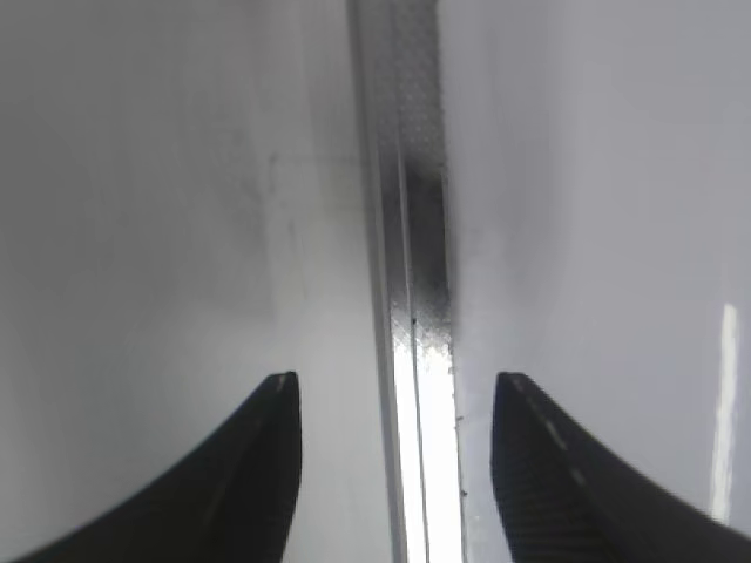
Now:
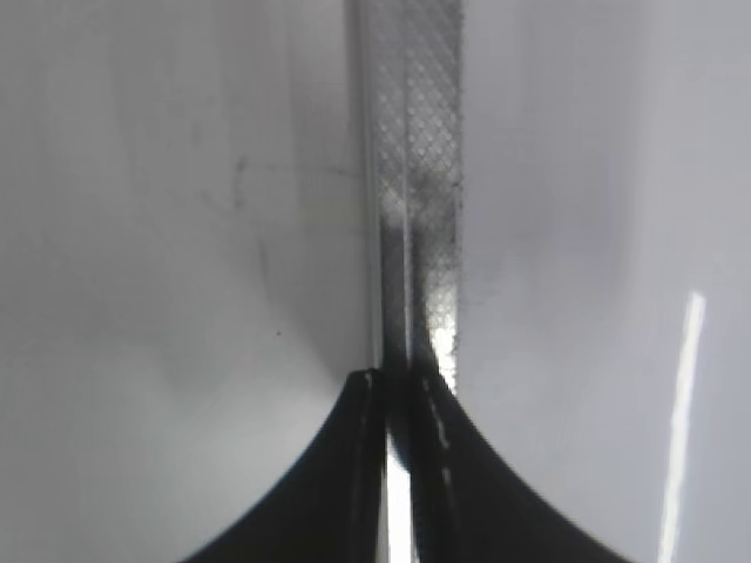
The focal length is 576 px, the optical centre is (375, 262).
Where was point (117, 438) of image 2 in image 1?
[176, 383]
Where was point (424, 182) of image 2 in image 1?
[415, 164]
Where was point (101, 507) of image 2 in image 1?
[162, 443]
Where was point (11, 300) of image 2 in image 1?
[94, 269]
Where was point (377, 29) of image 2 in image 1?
[376, 49]
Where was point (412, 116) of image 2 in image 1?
[403, 112]
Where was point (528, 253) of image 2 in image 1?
[505, 224]
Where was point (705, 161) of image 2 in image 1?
[648, 144]
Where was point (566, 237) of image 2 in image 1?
[536, 210]
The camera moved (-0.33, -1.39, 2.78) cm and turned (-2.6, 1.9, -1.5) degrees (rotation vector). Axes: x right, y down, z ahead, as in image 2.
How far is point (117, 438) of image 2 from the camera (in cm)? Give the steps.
In image 1: (176, 383)
Lens distortion: small
With the camera's turn undone = (176, 383) rotated by (2.6, -1.9, 1.5) degrees = (153, 352)
Shift in y = 352 − 438 = -86 px
Pixels from centre = 352 − 262 = 90 px
Depth = (focal length × move down − pixels from centre × move ahead) ÷ shift = (576 × (-1.39) − 90 × 2.78) ÷ (-86) = (-800.64 − 250.2) ÷ (-86) = -1050.84 ÷ (-86) = 12.2 cm
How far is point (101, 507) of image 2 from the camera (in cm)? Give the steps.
In image 1: (162, 443)
Lens distortion: small
With the camera's turn undone = (162, 443) rotated by (2.6, -1.9, 1.5) degrees = (139, 411)
Shift in y = 411 − 507 = -96 px
Pixels from centre = 411 − 262 = 149 px
Depth = (focal length × move down − pixels from centre × move ahead) ÷ shift = (576 × (-1.39) − 149 × 2.78) ÷ (-96) = (-800.64 − 414.22) ÷ (-96) = -1214.86 ÷ (-96) = 12.7 cm
